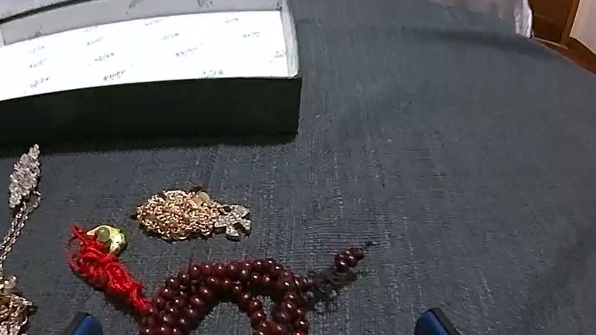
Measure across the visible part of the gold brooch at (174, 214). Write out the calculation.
Actual size ≈ 5.2 cm
Edges: (133, 215), (249, 213)
Size in the image = sqrt((249 - 133)^2 + (215 - 213)^2) = 116 px
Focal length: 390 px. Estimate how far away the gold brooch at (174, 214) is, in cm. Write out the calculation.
Distance = focal length * actual size / size in the image = 390 * 5.2 / 116 = 17.5 cm
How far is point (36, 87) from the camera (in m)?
0.26
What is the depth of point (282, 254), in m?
0.15
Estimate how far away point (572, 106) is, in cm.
24.0
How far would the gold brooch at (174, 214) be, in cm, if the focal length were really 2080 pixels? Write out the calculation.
Distance = focal length * actual size / size in the image = 2080 * 5.2 / 116 = 93.2 cm
